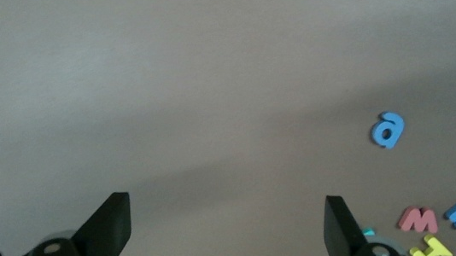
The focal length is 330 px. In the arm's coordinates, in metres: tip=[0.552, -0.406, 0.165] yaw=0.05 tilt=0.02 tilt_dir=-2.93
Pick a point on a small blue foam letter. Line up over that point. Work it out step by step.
Small blue foam letter: pixel (387, 131)
Where the gripper would land: (242, 133)
Gap right in the image ≈ 0.144 m
Gap up in the image ≈ -0.001 m
Image right, in the arm's axes = (cos(yaw), sin(yaw)) = (cos(0.05), sin(0.05)) = (0.999, 0.050)
Image up, in the arm's axes = (-sin(yaw), cos(yaw)) = (-0.050, 0.999)
Move = gap right × image right + gap up × image up = 0.144 × (0.999, 0.050) + (-0.001) × (-0.050, 0.999) = (0.144, 0.006) m
Target = tip + move = (0.552, -0.406) + (0.144, 0.006) = (0.696, -0.400) m
Length of the move = √(0.144² + 0.006²) = 0.144 m
Lined up before the move (within 0.02 m)? 0.144 ≥ 0.02, so no
